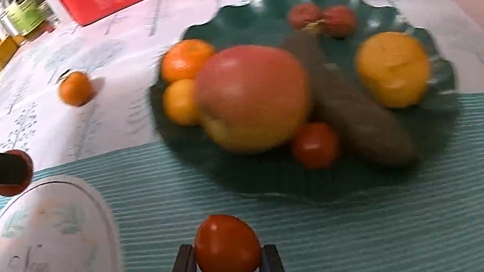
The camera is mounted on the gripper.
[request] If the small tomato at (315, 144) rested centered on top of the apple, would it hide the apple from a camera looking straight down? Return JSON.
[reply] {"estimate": "no"}
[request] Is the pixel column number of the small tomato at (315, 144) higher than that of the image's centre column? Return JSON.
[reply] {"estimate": "yes"}
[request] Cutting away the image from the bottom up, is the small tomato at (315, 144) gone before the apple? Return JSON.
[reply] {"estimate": "yes"}
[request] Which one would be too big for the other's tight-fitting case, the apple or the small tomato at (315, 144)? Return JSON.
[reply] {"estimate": "the apple"}
